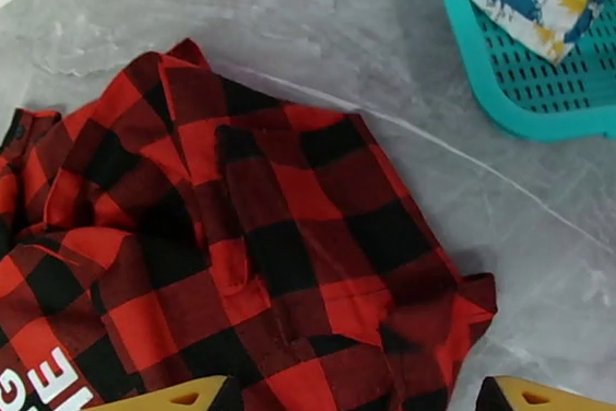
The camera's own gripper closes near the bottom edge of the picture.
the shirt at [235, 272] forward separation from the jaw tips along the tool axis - 14.5 cm
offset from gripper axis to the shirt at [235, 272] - 7.3 cm left, then 8.6 cm down
